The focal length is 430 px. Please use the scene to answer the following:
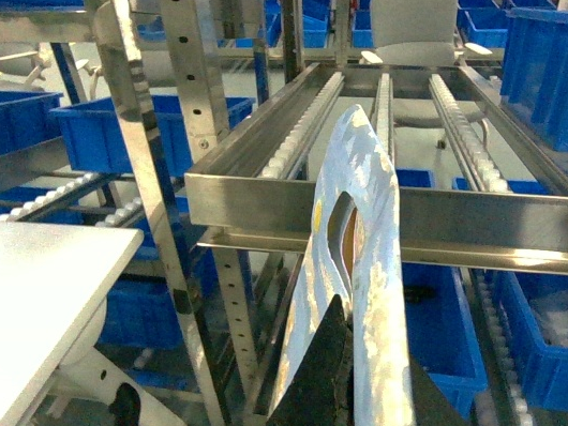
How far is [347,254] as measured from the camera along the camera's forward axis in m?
0.122

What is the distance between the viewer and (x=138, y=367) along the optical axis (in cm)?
110.7

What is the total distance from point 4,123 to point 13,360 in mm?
971

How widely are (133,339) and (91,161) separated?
0.472 m

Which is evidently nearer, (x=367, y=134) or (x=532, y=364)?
(x=367, y=134)

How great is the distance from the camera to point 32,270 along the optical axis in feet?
2.167

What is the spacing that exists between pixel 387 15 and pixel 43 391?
172.0cm

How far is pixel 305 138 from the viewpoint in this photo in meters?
0.795

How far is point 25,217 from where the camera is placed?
0.956m

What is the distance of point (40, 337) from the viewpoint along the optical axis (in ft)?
1.787

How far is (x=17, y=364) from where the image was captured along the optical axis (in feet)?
1.682

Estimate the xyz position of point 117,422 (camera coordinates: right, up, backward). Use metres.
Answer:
(-0.300, -0.381, -0.800)

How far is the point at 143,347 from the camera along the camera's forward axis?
111.5cm

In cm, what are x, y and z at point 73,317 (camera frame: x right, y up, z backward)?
(-27.2, -13.6, -57.6)

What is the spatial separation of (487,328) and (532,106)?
60.9cm

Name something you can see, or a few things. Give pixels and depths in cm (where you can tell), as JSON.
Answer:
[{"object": "glossy pale bag", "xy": [357, 222]}, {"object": "steel roller conveyor", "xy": [389, 136], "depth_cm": 79.2}]

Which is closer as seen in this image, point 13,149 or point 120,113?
point 120,113

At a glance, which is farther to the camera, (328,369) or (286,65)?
(286,65)
